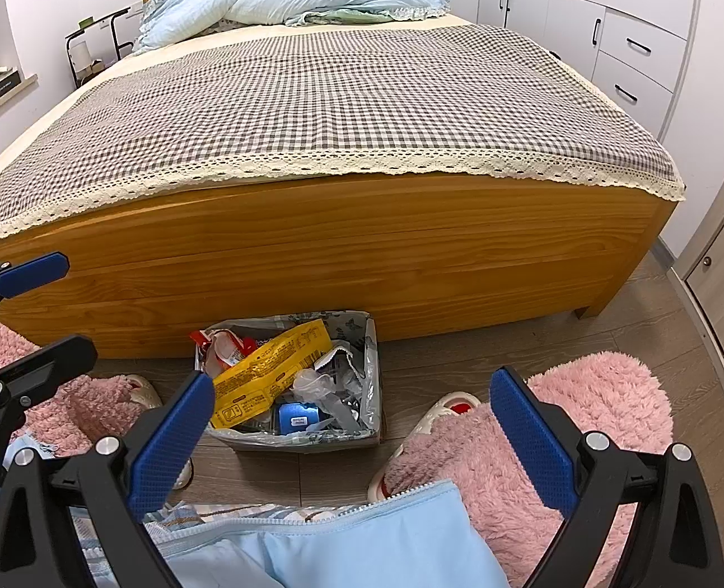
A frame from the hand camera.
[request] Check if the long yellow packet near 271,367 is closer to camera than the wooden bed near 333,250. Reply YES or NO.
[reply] NO
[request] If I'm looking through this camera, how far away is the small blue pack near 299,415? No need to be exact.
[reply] about 19 in
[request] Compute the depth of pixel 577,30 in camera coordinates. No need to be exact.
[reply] about 36 in
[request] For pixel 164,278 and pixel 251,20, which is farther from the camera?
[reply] pixel 251,20
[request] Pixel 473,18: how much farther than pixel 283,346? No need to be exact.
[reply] about 47 in
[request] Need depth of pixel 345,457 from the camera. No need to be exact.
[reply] about 22 in
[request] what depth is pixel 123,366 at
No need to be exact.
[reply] about 25 in
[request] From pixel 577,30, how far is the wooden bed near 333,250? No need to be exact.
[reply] about 59 in
